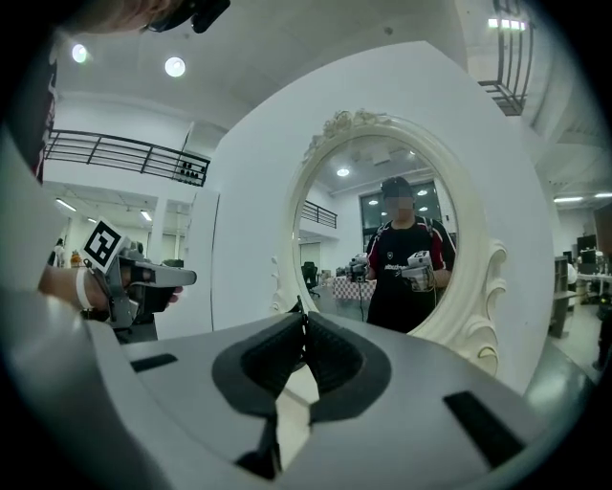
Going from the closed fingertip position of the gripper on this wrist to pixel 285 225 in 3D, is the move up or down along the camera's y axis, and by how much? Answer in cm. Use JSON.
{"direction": "up", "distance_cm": 11.7}

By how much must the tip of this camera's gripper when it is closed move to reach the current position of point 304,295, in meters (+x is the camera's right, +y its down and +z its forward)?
(0.004, 0.115, 0.345)

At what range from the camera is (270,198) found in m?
0.662

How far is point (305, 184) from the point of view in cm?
48.0

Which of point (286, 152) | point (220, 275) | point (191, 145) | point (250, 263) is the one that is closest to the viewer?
point (286, 152)

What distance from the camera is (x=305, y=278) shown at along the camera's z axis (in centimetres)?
48.5

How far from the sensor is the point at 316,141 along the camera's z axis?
41.2 centimetres

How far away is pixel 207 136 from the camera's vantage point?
3627 mm

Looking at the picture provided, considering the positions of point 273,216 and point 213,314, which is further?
point 213,314

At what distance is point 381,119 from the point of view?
27.3 cm

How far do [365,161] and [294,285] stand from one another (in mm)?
435

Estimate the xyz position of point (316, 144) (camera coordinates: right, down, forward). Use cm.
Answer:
(3.4, -32.5, 41.7)

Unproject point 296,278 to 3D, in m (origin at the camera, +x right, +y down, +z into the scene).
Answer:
(-0.029, 0.118, 0.470)

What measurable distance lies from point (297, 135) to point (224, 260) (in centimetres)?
102.2

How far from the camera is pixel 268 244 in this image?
2.096ft

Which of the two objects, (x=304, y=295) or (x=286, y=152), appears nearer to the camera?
(x=304, y=295)

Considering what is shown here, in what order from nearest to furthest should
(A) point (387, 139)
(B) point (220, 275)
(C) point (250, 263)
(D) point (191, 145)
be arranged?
(A) point (387, 139)
(C) point (250, 263)
(B) point (220, 275)
(D) point (191, 145)

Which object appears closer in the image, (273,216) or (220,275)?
(273,216)

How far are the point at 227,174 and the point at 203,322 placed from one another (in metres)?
1.597

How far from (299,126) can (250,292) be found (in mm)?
861

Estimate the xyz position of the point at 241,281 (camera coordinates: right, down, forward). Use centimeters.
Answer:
(-38.5, 23.1, 81.2)

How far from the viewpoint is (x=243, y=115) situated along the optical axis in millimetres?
3617

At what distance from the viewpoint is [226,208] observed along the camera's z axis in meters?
1.188

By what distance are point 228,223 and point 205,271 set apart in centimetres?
66.0

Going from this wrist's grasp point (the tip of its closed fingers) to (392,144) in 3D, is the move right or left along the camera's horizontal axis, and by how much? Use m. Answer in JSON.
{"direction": "right", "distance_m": 0.232}

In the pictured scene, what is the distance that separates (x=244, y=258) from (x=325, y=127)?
0.749 metres

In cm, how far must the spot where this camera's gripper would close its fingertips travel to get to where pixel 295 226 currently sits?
41.8
